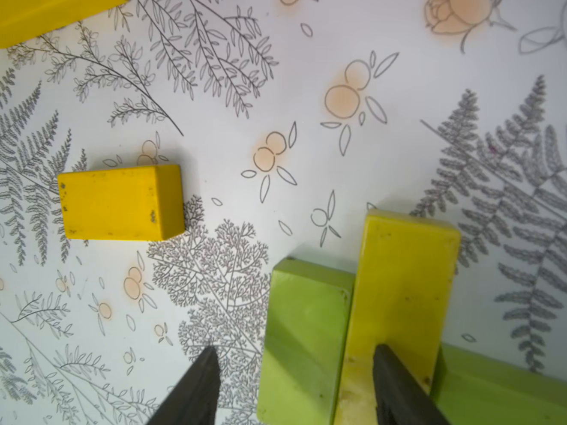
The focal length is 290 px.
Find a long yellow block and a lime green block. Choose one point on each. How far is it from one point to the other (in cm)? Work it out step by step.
Long yellow block: pixel (409, 253), depth: about 9.1 cm
Lime green block: pixel (309, 305), depth: about 10.4 cm
Offset across the image: about 3.7 cm
Depth offset = 10.4 - 9.1 = 1.3 cm
Total distance = sqrt(offset across the image^2 + depth offset^2) = sqrt(3.7^2 + 1.3^2) = 3.9 cm
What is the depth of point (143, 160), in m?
0.136
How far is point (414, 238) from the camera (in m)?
0.090
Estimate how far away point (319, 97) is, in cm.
10.8
